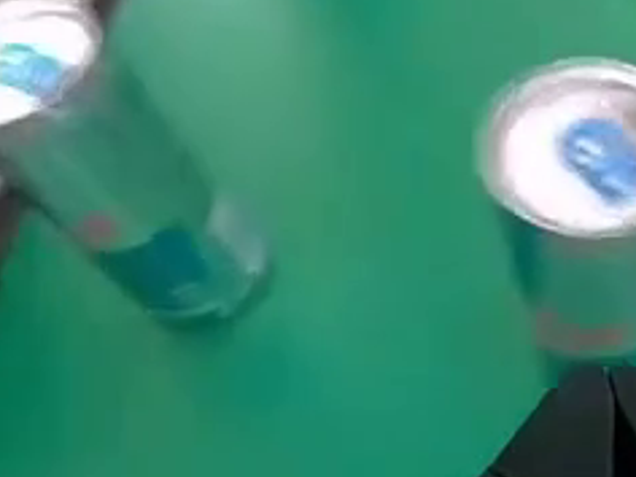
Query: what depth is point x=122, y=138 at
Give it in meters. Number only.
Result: 0.293
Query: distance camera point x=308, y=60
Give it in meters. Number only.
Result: 0.439
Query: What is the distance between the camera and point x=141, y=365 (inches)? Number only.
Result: 14.7
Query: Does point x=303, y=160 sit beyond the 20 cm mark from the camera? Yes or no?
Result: yes
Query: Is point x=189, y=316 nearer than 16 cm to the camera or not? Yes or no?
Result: no
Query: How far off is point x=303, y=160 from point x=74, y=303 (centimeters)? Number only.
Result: 11.4
